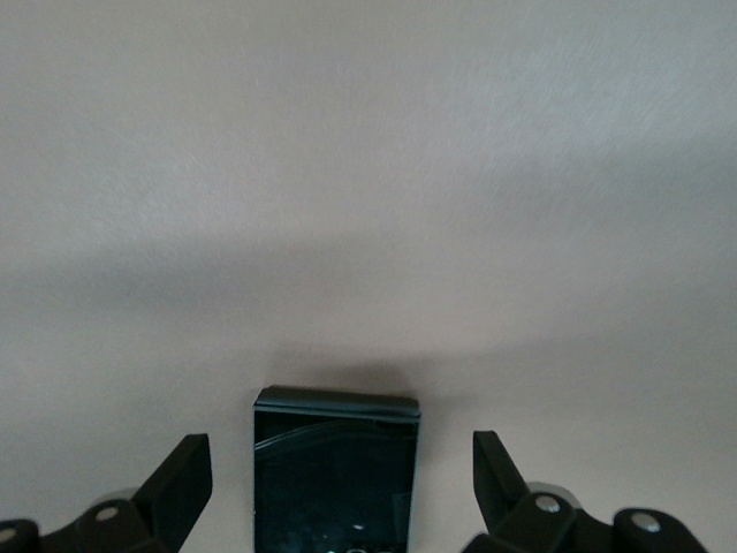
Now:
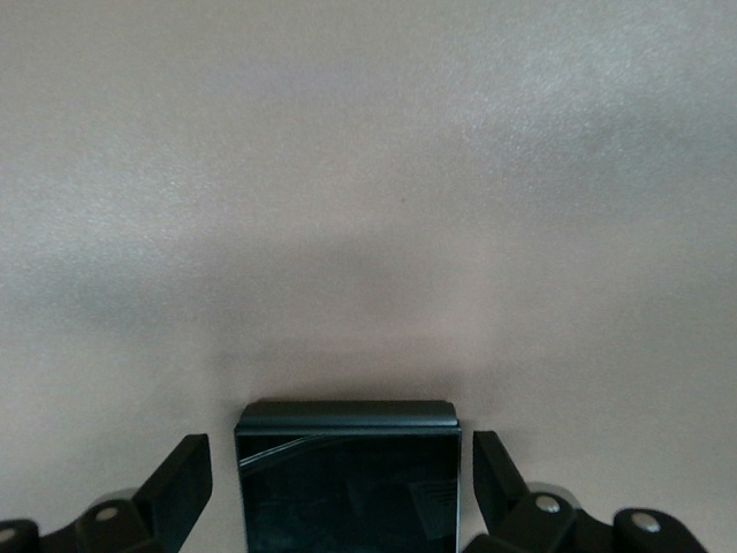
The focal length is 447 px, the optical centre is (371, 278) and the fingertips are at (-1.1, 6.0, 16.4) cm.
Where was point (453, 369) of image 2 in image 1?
[422, 362]
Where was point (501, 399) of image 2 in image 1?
[460, 388]
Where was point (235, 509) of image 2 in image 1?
[247, 493]
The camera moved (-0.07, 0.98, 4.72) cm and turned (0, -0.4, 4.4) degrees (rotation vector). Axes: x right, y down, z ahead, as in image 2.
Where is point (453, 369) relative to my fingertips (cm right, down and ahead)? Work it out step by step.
Same point in image 1: (422, 362)
Lens distortion: small
Corrected for the turn = (422, 362) rotated by (0, 0.4, -4.4) degrees = (431, 358)
Shift in x = 431 - 453 = -22 px
Pixels from centre = 431 - 371 = 60 px
Depth = (focal length × move right - pixels from centre × move ahead) / shift = (447 × (-0.07) - 60 × 4.72) / (-22) = (-31.29 - 283.2) / (-22) = -314.49 / (-22) = 14.3 cm
Right of the camera = (x - centre x) × depth / focal length = (453 - 371) × 14.3 / 447 = 2.6 cm
Down from the camera = (y - centre y) × depth / focal length = (369 - 278) × 14.3 / 447 = 2.9 cm
Offset = (right, down, depth) - fingertips = (2.6, 2.9, 14.3) - (-1.1, 6.0, 16.4) = (3.7, -3.1, -2.1) cm
Between the fingers? no
